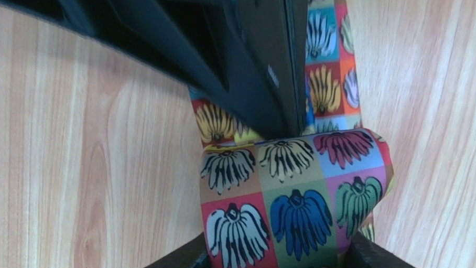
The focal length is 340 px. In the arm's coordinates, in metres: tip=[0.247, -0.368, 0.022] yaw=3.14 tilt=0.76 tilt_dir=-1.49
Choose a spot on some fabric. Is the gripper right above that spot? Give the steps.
Fabric: at (293, 189)
Spot straight below the gripper: (283, 221)
Error right in the picture: about 0.006 m
Error up in the picture: about 0.021 m
Picture right, in the arm's axes = (cos(yaw), sin(yaw)) = (cos(3.14), sin(3.14)) = (-1.000, 0.002)
Picture up, in the arm's axes = (-sin(yaw), cos(yaw)) = (-0.002, -1.000)
Move = error right * picture right + error up * picture up = 0.006 * (-1.000, 0.002) + 0.021 * (-0.002, -1.000) = (-0.006, -0.021) m
New position = tip + move = (0.247, -0.368) + (-0.006, -0.021) = (0.241, -0.389) m
Distance to move = sqrt((-0.006)^2 + (-0.021)^2) = 0.022 m
Lined up (within 0.02 m)? 0.022 >= 0.02, so no
